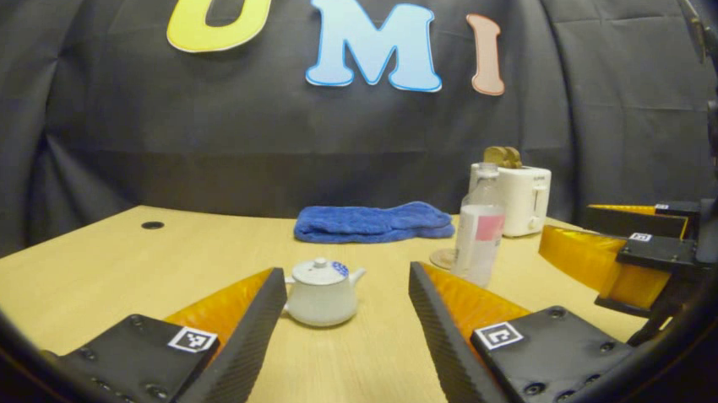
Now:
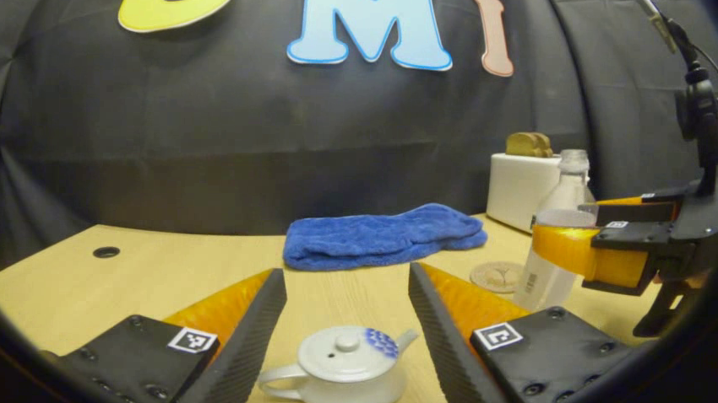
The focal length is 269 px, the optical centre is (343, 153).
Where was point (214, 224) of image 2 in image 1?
[240, 207]
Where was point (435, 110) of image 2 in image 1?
[425, 124]
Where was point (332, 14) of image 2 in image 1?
[342, 44]
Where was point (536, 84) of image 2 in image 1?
[526, 102]
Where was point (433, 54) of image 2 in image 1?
[426, 78]
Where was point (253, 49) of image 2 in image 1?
[279, 71]
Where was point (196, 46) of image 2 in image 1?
[233, 66]
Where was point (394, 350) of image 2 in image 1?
[345, 274]
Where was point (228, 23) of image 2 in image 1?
[259, 47]
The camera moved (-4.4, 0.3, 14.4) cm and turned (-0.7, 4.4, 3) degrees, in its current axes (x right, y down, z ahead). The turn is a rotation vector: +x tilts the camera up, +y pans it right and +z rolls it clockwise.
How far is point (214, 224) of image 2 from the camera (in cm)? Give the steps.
Same point in image 1: (240, 207)
Lens distortion: too large to triangulate
Depth ≈ 49.2 cm
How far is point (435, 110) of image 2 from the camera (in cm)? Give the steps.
Same point in image 1: (425, 124)
Lens distortion: too large to triangulate
Depth ≈ 56.7 cm
